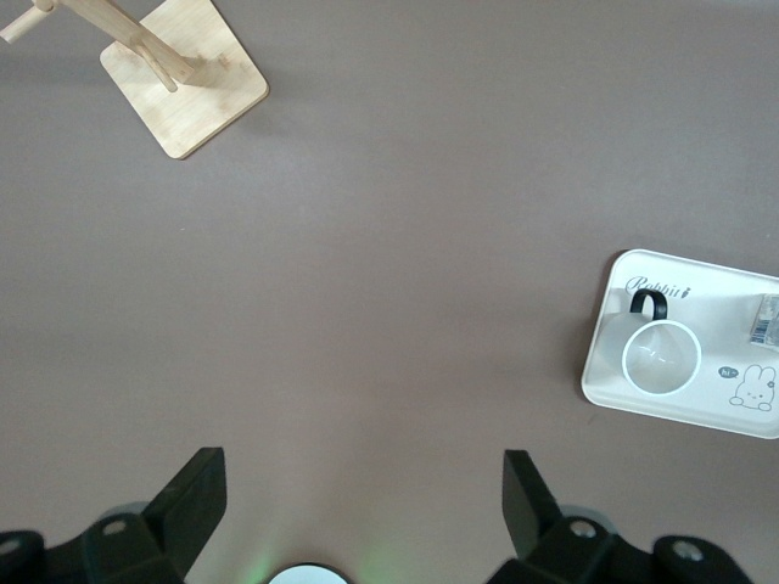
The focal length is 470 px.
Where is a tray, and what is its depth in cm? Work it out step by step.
Position in the image: (732, 396)
Opposite edges: (677, 419), (708, 264)
Apparent size = sqrt((708 - 677)**2 + (419 - 264)**2) = 158 px
Physical size ~ 22.0 cm
Distance = focal length * physical size / apparent size = 470 * 22.0 / 158 = 65.4 cm
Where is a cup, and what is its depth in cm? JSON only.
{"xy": [655, 352], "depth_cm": 63.4}
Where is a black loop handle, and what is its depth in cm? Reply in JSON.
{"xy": [661, 304], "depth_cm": 56.8}
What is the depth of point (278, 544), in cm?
69.8
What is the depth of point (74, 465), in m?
0.685
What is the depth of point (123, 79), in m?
0.602
